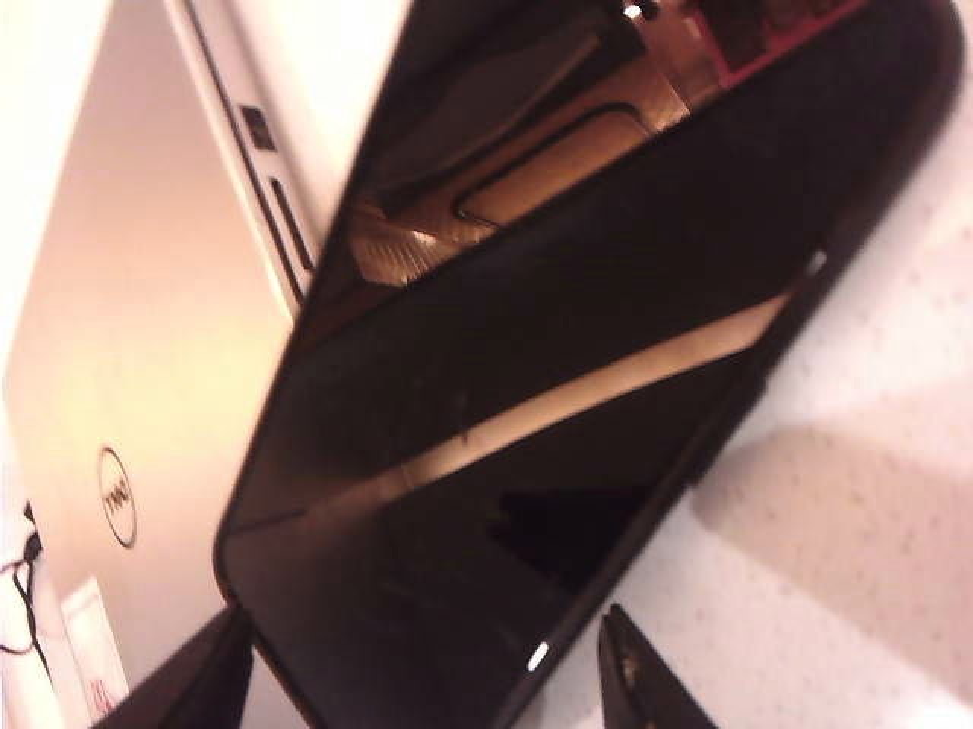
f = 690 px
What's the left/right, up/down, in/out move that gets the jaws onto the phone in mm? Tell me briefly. The phone is 21 mm right, 22 mm up and 30 mm forward.
